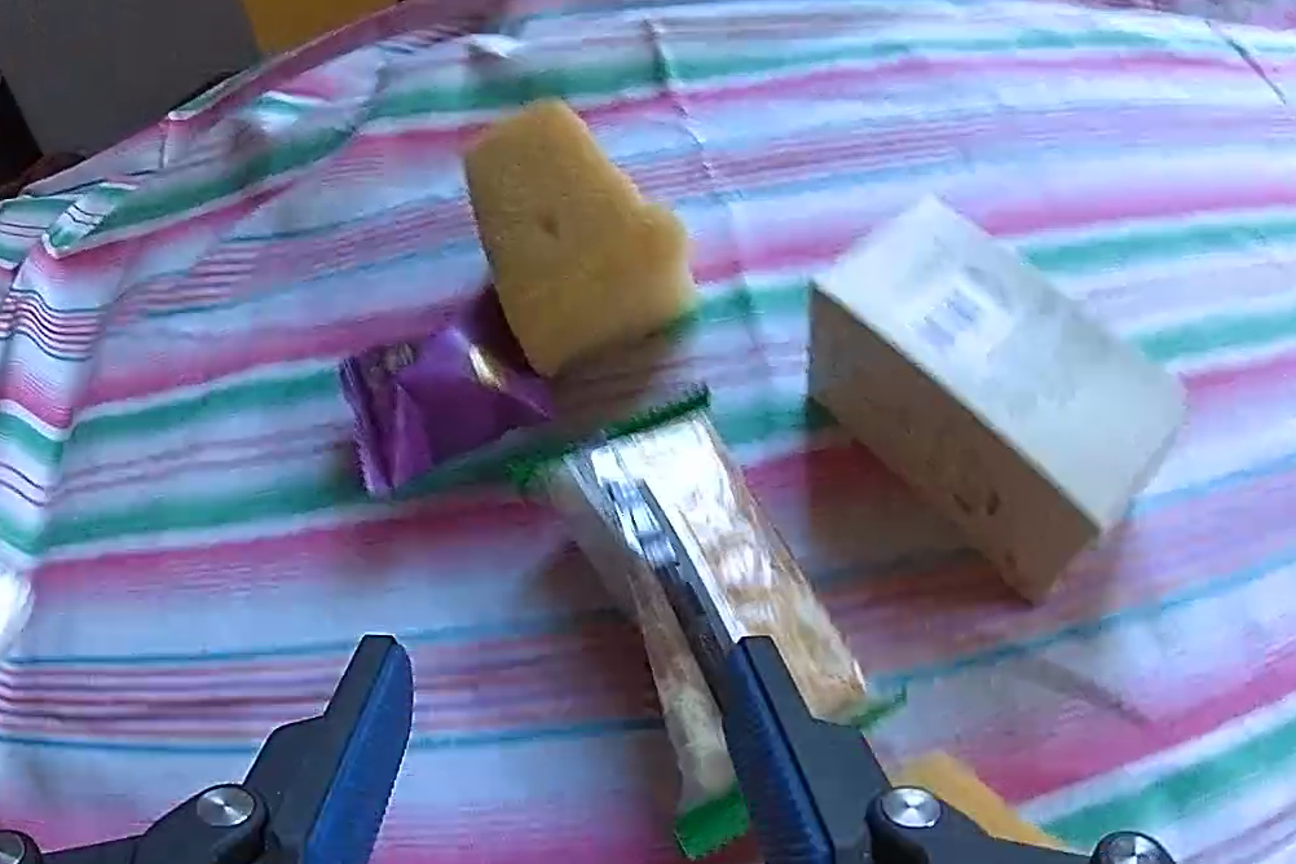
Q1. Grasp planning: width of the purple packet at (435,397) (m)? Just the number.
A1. 0.037

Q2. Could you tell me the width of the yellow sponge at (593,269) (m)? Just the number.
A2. 0.048

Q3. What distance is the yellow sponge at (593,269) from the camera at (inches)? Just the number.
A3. 8.5

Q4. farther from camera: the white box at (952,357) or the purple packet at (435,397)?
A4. purple packet

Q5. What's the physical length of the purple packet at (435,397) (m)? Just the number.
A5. 0.054

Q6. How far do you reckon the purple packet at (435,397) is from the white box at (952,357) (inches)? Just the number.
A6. 5.4

